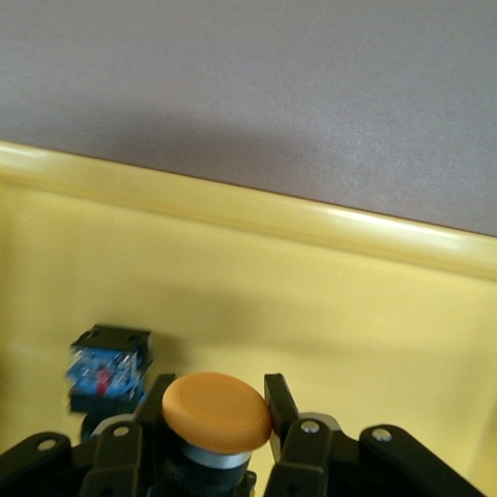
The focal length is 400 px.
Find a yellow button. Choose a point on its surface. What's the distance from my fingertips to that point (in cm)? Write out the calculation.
Where the fingertips would meet: at (221, 396), depth ≈ 16.4 cm
Yellow button: at (211, 409), depth ≈ 12.9 cm
Forward = object depth − fingertip depth = 12.9 − 16.4 = -3.5 cm
Right of the fingertips ≈ -0.1 cm
Down from the fingertips ≈ -0.8 cm
Straight-line distance = √(forward² + right² + down²) = √((-3.5)² + (-0.1)² + (-0.8)²) = 3.6 cm
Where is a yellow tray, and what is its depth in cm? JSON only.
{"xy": [430, 330], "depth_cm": 20.9}
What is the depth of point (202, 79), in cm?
19.1
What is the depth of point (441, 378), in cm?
21.3
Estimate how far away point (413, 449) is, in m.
0.104
